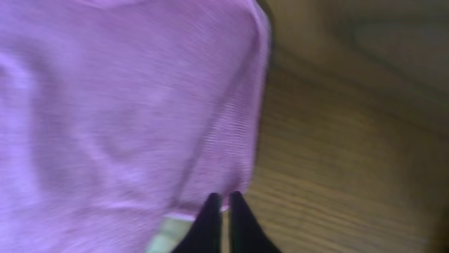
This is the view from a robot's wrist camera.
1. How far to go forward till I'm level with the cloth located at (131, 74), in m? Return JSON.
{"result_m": 0.089}
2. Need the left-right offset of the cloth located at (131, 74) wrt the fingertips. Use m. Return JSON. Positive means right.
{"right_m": -0.065}
